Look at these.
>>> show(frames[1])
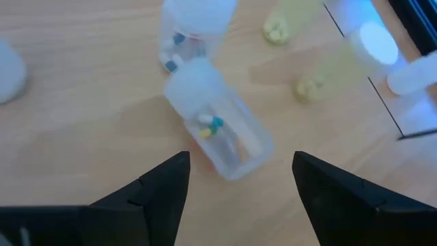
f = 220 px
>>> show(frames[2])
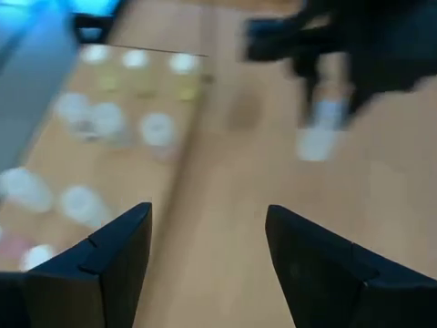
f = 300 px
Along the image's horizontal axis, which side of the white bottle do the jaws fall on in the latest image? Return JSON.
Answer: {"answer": "right"}
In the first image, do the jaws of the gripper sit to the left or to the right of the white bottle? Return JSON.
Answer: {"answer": "left"}
